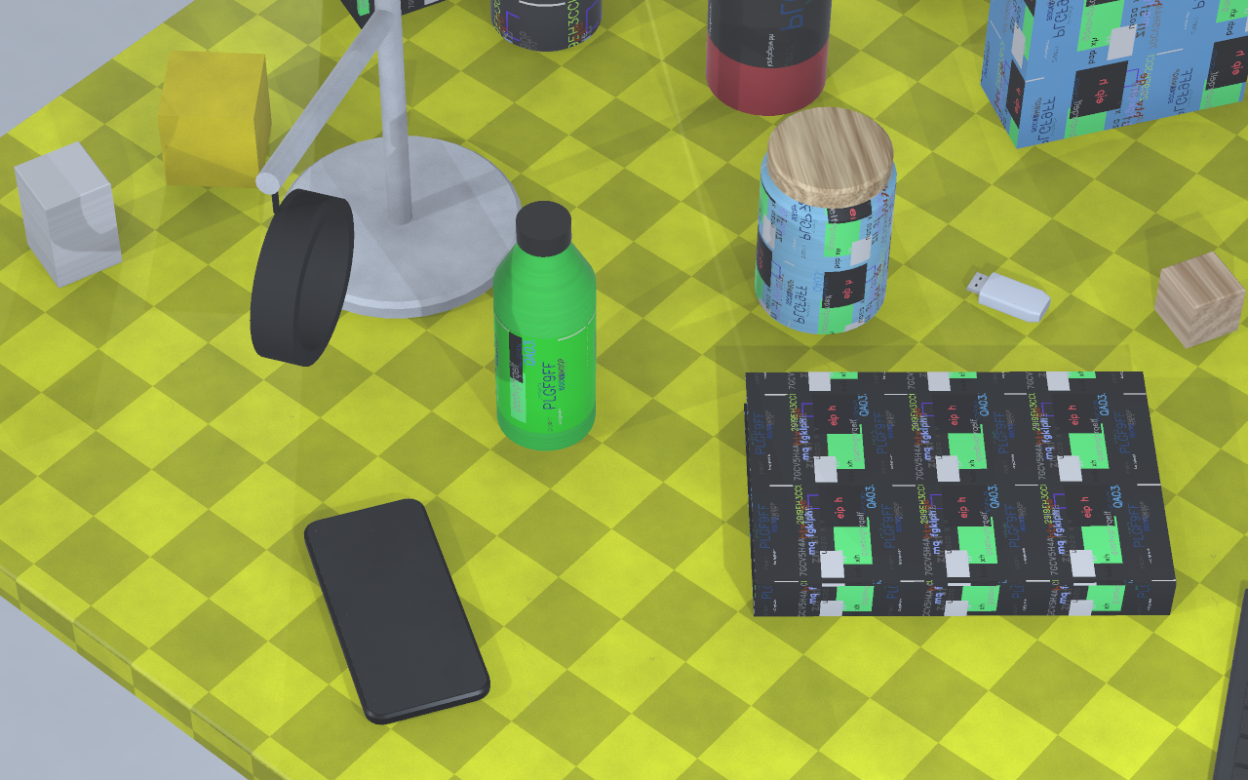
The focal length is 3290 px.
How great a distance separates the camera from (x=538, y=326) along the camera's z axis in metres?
1.787

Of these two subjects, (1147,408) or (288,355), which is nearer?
(288,355)

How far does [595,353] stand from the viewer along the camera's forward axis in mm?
1837

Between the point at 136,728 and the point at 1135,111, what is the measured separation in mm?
1201

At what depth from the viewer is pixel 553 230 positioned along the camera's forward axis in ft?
5.777

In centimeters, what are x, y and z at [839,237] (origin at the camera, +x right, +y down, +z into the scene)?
(12.2, -8.6, 185.8)

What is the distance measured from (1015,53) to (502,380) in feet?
1.301

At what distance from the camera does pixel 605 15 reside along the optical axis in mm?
2112

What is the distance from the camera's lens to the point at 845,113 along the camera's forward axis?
1878mm

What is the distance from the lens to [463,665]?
1.750 meters

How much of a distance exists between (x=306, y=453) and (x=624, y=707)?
0.252m

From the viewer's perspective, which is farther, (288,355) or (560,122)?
(560,122)

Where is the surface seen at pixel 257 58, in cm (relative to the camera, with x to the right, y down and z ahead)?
(-22.2, -20.1, 199.6)

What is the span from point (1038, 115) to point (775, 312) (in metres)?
0.227

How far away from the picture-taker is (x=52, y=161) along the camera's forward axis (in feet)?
6.307

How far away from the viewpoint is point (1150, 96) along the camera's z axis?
6.668 ft

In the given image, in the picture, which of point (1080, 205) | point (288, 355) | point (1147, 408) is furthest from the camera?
point (1080, 205)
